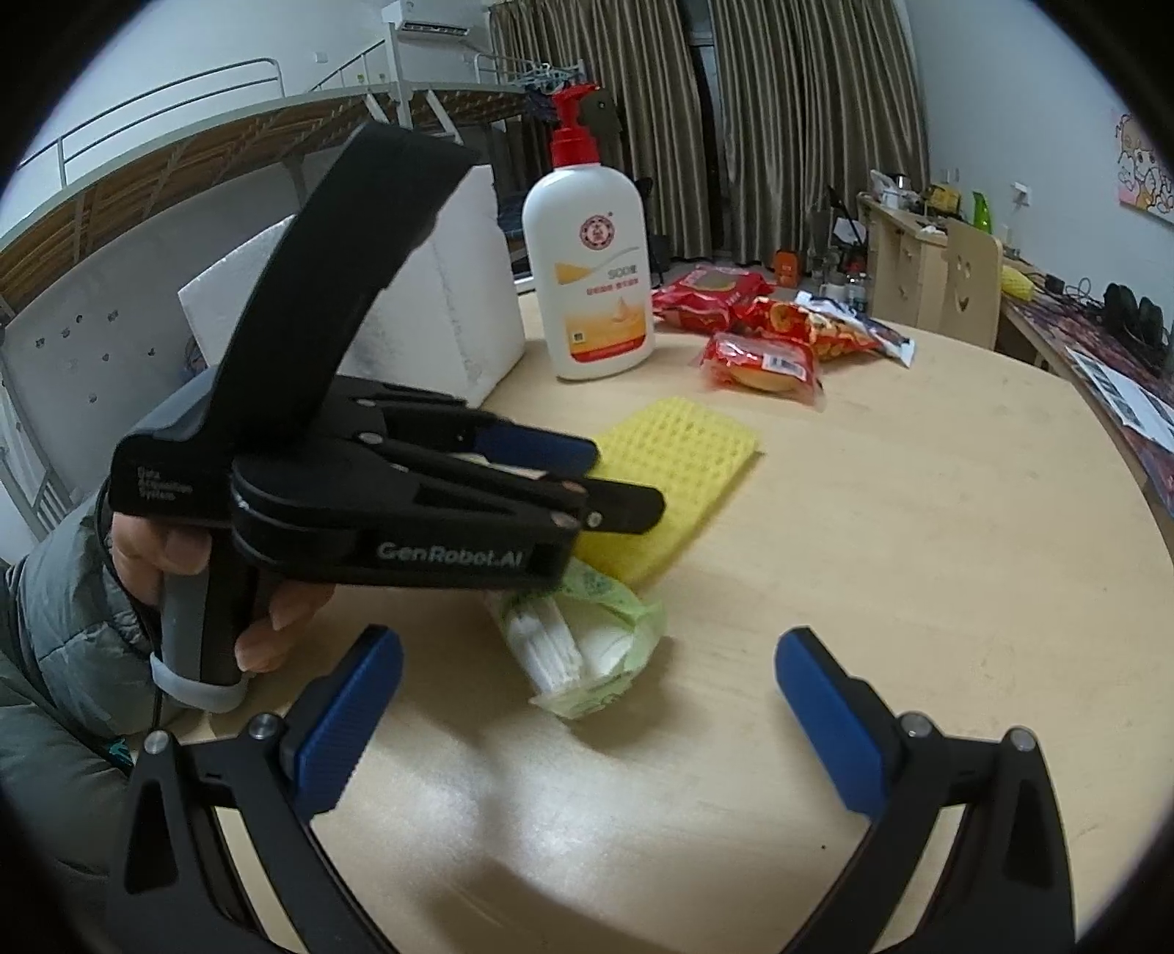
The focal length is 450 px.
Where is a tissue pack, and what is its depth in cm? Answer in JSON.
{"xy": [588, 646], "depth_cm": 12.1}
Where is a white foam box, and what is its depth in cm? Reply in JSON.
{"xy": [455, 307], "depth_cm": 24.6}
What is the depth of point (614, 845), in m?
0.104
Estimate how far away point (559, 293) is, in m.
0.259
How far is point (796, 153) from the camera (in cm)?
221.7
